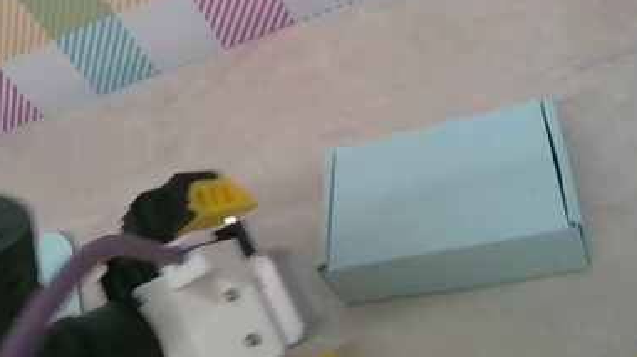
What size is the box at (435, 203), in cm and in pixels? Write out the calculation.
Physical span ≈ 15.0 cm
Edges: (325, 221), (572, 183)
Span in the image = √((572 − 325)² + (221 − 183)²) = 250 px
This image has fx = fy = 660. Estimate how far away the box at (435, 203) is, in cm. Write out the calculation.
Depth = focal length × physical span / span in the image = 660 × 15.0 / 250 = 39.6 cm
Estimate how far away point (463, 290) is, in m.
0.401
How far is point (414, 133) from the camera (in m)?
0.446
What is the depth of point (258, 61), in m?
0.676
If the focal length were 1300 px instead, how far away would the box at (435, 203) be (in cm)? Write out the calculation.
Depth = focal length × physical span / span in the image = 1300 × 15.0 / 250 = 78.0 cm
